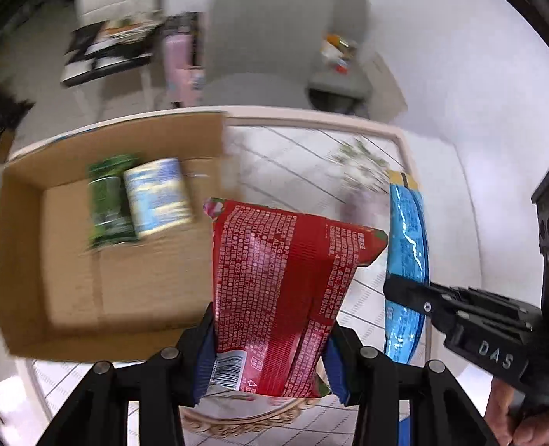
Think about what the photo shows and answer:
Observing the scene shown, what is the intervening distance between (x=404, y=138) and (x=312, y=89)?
0.57 meters

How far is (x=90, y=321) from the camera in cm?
24.4

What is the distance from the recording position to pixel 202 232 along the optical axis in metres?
0.32

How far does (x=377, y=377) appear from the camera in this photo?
0.06 meters

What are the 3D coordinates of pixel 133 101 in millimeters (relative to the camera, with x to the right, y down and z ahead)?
(-795, -722, 1072)

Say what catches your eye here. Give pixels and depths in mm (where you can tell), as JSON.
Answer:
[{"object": "open cardboard box", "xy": [24, 276]}, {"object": "grey chair", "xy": [284, 50], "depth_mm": 681}, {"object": "green packet", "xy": [108, 209], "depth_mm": 253}, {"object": "red snack packet", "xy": [284, 291], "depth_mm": 84}, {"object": "patterned table", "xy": [304, 143], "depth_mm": 412}, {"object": "flat gold-patterned box", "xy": [242, 419], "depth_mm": 281}]

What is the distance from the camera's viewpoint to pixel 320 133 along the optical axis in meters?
0.43

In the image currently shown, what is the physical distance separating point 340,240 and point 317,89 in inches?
40.78

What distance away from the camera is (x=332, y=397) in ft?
1.09

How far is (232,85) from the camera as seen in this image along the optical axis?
75.3 cm

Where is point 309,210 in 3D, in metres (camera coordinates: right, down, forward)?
(0.057, -0.021, 0.386)

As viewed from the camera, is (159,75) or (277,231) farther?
(159,75)

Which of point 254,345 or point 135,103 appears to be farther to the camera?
point 135,103

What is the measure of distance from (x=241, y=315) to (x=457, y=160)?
0.86 meters

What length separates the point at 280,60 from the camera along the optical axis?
724 millimetres

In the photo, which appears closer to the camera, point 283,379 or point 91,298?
point 283,379

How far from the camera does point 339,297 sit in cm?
8.4

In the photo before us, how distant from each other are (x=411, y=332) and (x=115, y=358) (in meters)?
0.27
